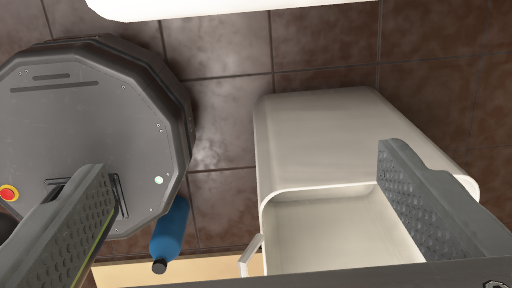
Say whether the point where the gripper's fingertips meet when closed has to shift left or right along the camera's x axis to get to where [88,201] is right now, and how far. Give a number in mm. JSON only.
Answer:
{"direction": "left", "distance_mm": 55}

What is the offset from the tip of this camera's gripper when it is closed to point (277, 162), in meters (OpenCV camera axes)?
(0.046, 0.023, 0.581)

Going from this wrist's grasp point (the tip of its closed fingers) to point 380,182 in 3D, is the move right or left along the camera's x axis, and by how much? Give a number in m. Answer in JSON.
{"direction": "right", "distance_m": 0.056}

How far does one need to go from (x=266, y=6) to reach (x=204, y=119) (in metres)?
0.934

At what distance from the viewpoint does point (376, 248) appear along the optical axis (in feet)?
3.458

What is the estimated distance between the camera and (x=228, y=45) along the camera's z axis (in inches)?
43.10

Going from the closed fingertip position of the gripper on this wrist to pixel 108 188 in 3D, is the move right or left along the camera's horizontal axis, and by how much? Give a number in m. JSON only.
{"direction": "left", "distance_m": 0.055}

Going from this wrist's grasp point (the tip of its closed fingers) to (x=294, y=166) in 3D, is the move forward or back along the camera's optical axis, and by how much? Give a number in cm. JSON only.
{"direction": "forward", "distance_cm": 55.8}

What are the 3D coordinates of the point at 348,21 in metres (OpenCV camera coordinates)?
(0.254, -0.337, 1.077)

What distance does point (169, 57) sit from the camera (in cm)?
110.4

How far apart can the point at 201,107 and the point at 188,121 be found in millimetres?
122

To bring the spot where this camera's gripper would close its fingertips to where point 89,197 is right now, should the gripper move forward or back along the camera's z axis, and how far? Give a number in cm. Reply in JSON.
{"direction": "back", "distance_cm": 2.3}

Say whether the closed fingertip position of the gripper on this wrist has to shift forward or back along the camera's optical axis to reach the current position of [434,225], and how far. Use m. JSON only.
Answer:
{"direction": "back", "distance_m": 0.050}

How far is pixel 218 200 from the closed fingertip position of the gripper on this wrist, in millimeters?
1155

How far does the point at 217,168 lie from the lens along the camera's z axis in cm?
125.0

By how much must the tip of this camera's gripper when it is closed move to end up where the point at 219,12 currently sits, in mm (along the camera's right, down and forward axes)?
(-20, -102, 105)

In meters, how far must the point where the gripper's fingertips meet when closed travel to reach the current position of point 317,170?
0.550

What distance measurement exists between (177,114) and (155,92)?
0.076 meters

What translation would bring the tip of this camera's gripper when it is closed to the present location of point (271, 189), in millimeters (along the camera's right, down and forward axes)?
(31, 66, 503)

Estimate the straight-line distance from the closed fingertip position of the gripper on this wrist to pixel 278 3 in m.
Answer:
0.144
